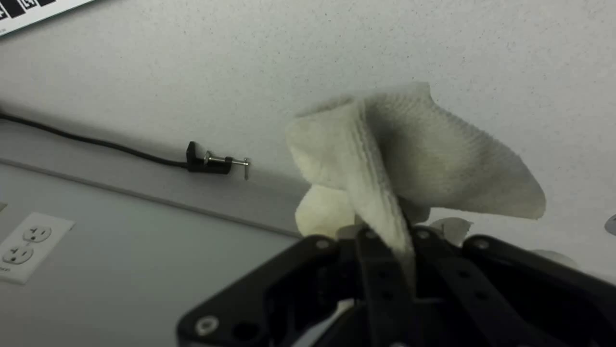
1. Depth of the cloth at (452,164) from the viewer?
approx. 14.7 cm
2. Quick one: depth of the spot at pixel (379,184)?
approx. 13.2 cm
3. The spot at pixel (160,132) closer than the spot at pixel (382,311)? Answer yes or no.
no
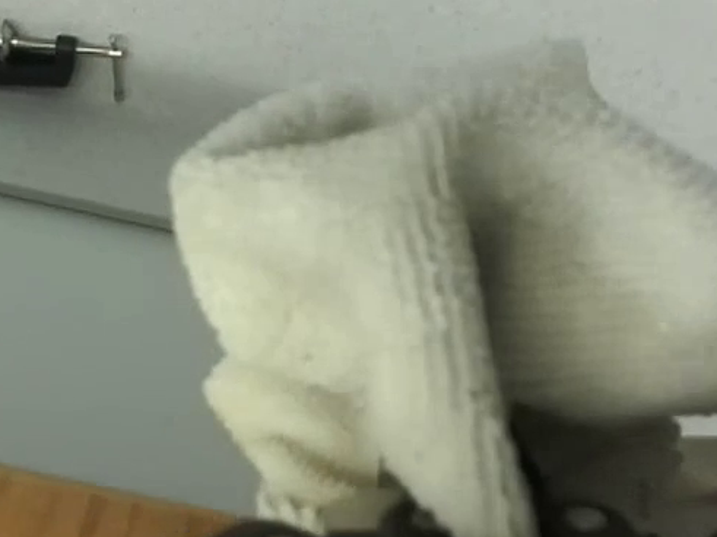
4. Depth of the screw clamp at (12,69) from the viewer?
approx. 72.9 cm
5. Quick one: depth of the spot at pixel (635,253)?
approx. 14.0 cm
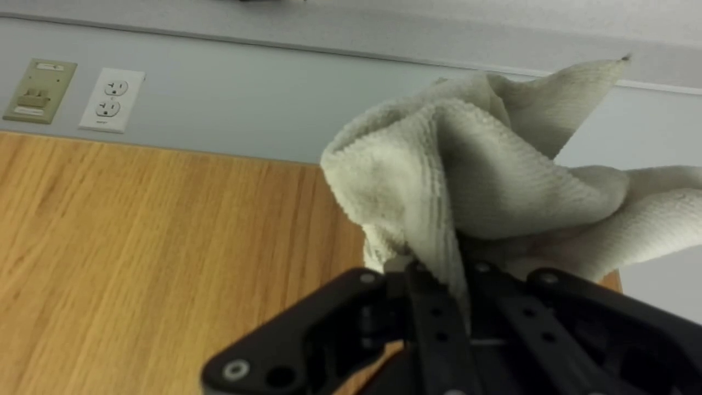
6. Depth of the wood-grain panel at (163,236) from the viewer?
approx. 18.1 cm
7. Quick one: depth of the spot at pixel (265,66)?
approx. 68.3 cm
